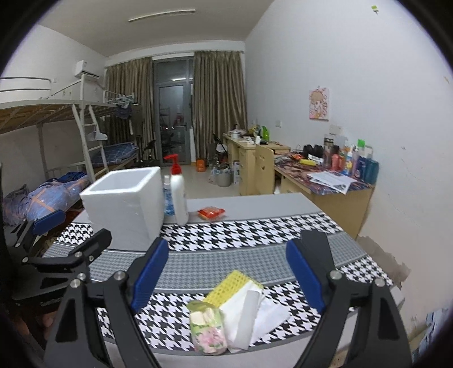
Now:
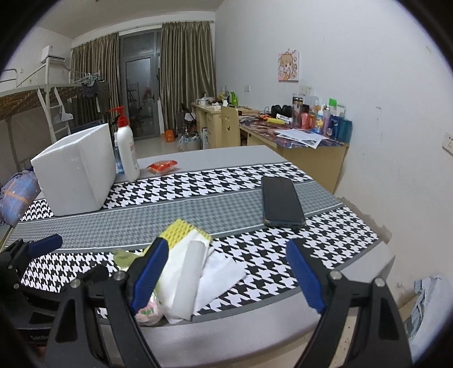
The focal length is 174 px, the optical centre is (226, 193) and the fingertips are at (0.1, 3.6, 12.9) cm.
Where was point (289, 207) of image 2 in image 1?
[324, 260]
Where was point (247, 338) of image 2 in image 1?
[288, 362]
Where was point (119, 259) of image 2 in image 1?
[191, 304]
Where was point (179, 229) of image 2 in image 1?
[237, 280]
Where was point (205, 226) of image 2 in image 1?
[256, 276]
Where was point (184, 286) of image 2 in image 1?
[244, 325]
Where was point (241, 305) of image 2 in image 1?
[285, 338]
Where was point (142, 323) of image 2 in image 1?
[208, 353]
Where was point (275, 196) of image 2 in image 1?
[312, 249]
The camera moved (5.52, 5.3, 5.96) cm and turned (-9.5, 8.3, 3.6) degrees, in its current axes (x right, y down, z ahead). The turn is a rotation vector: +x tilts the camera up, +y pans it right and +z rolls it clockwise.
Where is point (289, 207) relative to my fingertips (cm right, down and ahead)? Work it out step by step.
Match in image 1: (324, 260)
Lens distortion: too large to triangulate
Depth by eye ≈ 30.8 cm
Right of the camera ≈ 11.7 cm
Down from the camera ≈ 2.7 cm
From the fingertips = (right, down, depth) − fingertips = (11.7, 2.7, 30.8) − (0.1, 3.6, 12.9) = (11.6, -0.9, 17.9) cm
Between the fingers? no
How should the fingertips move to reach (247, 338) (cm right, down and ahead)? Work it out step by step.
Match in image 1: (288, 362)
Lens distortion: too large to triangulate
Depth by eye ≈ 13.5 cm
Right of the camera ≈ 2.2 cm
Down from the camera ≈ 15.4 cm
From the fingertips = (right, down, depth) − fingertips = (2.2, 15.4, 13.5) − (0.1, 3.6, 12.9) = (2.1, 11.8, 0.6) cm
Between the fingers? no
